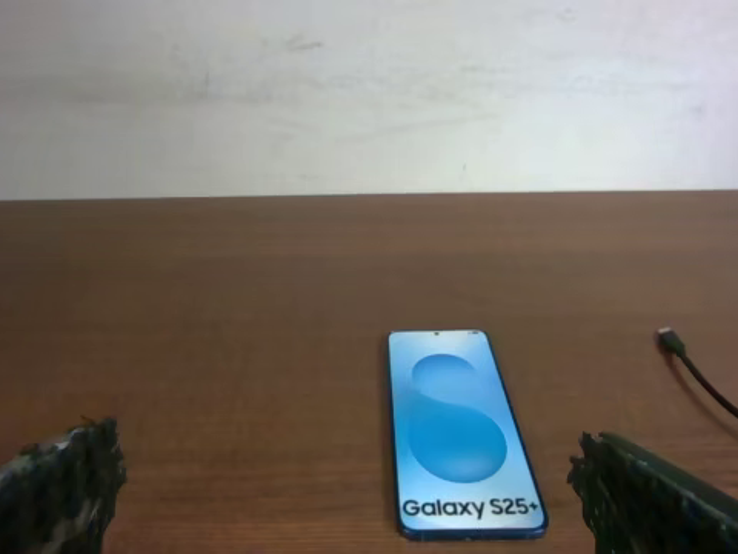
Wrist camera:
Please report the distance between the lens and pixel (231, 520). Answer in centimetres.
25.8 cm.
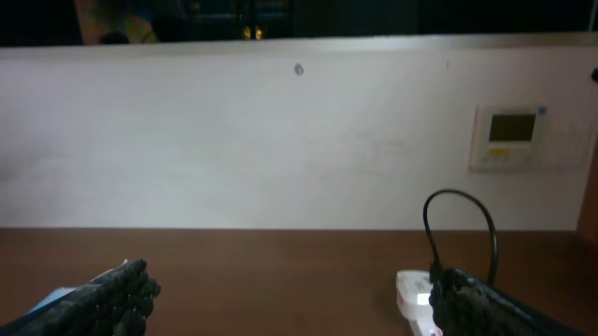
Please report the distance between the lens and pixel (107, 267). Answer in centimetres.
53.7 cm.
